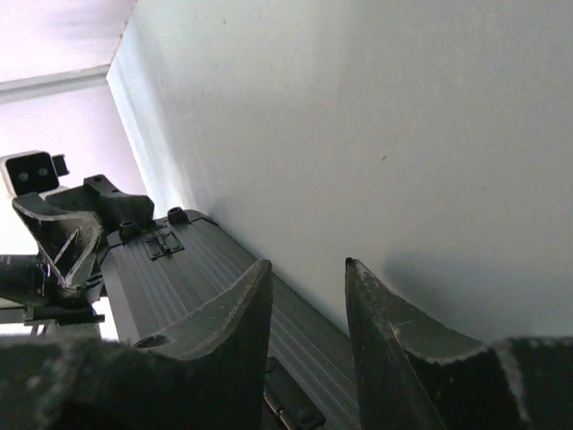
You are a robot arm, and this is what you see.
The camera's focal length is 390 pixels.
> Measure the spot at pixel (340, 349) to the spot at pixel (89, 108), straight line. Use cm. Digits only.
76.2
> Check: the spot at pixel (25, 20) nearer than 90 cm to camera? (Y/N)
Y
> At what distance from the camera does the spot at pixel (24, 321) appear, in cm? Digits only.
44.0
> Please tell me whether the spot at pixel (89, 108) or the spot at pixel (14, 309) is farther from the camera.
spot at pixel (89, 108)
